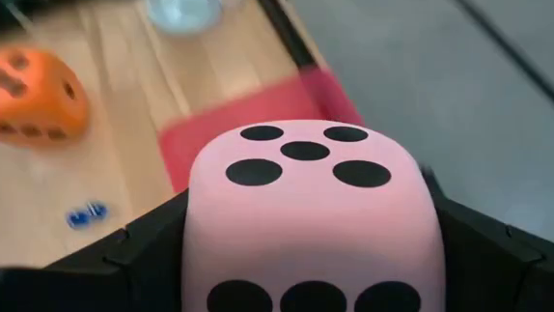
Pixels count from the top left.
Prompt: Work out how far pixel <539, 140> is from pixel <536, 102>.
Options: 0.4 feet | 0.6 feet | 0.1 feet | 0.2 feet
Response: 0.6 feet

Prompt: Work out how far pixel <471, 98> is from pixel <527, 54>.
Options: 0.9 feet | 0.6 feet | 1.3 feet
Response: 1.3 feet

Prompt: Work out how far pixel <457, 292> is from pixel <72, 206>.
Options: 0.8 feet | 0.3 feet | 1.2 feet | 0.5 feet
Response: 1.2 feet

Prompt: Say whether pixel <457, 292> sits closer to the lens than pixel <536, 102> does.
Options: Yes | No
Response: Yes

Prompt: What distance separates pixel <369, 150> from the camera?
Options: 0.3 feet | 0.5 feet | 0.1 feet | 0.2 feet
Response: 0.3 feet

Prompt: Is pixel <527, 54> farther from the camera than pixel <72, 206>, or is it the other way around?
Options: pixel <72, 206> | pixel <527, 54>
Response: pixel <527, 54>

